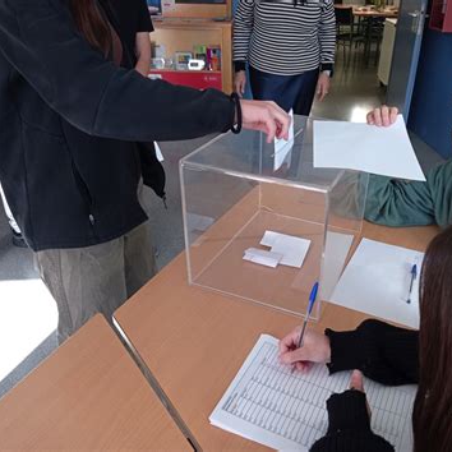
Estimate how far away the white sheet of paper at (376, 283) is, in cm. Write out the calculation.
Edge pixels: (330, 296), (418, 323)
Actual size across the line of sight ≈ 19.5 cm
Size in the image = √((418 - 330)² + (323 - 296)²) = 92 px
Focal length ≈ 450 px
Distance = focal length × actual size / size in the image = 450 × 19.5 / 92 = 95.4 cm
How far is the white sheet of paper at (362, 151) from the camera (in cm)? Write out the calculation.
Edge pixels: (312, 150), (414, 151)
Actual size across the line of sight ≈ 21.5 cm
Size in the image = √((414 - 312)² + (151 - 150)²) = 102 px
Distance = focal length × actual size / size in the image = 450 × 21.5 / 102 = 94.9 cm
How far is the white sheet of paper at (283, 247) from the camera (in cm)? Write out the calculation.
Edge pixels: (259, 242), (307, 253)
Actual size across the line of sight ≈ 11.8 cm
Size in the image = √((307 - 259)² + (253 - 242)²) = 49 px
Distance = focal length × actual size / size in the image = 450 × 11.8 / 49 = 108.4 cm
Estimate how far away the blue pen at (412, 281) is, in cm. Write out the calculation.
Edge pixels: (414, 263), (409, 304)
Actual size across the line of sight ≈ 8.7 cm
Size in the image = √((414 - 409)² + (304 - 263)²) = 41 px
Distance = focal length × actual size / size in the image = 450 × 8.7 / 41 = 95.5 cm
